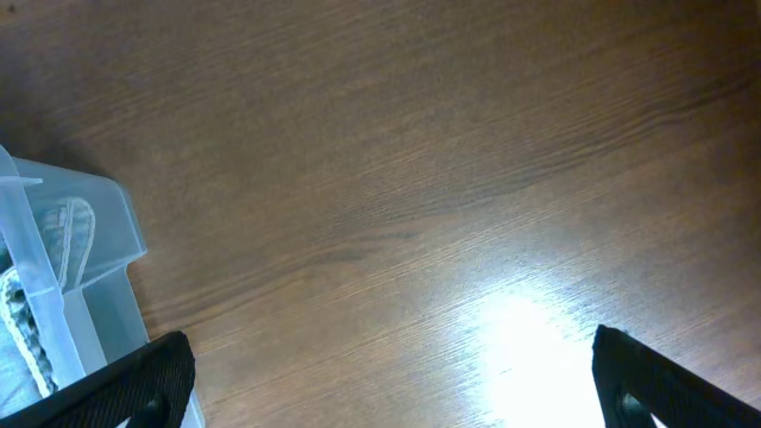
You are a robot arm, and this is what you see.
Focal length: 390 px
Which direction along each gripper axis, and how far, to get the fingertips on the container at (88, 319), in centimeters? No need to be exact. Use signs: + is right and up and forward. [-16, -7, 9]
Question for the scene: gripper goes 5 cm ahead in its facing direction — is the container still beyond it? yes
